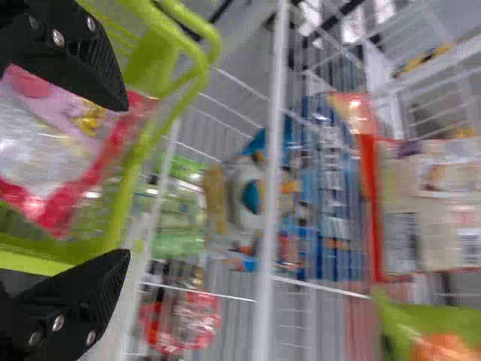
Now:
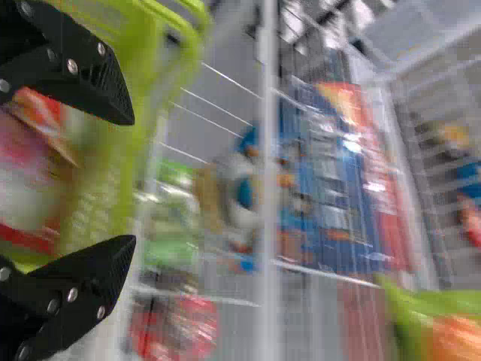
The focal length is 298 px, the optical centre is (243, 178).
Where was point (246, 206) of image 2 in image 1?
[251, 209]
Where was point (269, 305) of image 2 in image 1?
[262, 315]
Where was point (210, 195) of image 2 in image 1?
[217, 197]
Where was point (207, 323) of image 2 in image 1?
[210, 317]
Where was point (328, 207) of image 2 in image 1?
[329, 217]
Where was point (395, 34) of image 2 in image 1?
[415, 30]
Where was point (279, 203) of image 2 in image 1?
[282, 209]
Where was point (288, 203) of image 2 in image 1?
[291, 209]
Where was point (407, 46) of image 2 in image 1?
[427, 43]
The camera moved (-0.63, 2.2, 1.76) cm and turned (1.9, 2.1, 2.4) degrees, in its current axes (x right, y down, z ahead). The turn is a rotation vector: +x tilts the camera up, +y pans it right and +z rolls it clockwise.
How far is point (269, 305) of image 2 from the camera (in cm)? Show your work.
Match in image 1: (262, 315)
Lens distortion: small
Corrected for the turn = (262, 315) rotated by (-1.9, -2.1, -2.4) degrees = (257, 326)
Shift in y = 326 - 305 = 21 px
Pixels from centre = 326 - 178 = 148 px
Depth = (focal length × move down - pixels from centre × move ahead) / shift = (298 × 2.2 - 148 × 1.76) / 21 = (655.6 - 260.48) / 21 = 395.12 / 21 = 18.8 cm
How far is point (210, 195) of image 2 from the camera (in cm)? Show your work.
Match in image 1: (217, 197)
Lens distortion: small
Corrected for the turn = (217, 197) rotated by (-1.9, -2.1, -2.4) degrees = (207, 208)
Shift in y = 208 - 195 = 13 px
Pixels from centre = 208 - 178 = 30 px
Depth = (focal length × move down - pixels from centre × move ahead) / shift = (298 × 2.2 - 30 × 1.76) / 13 = (655.6 - 52.8) / 13 = 602.8 / 13 = 46.4 cm
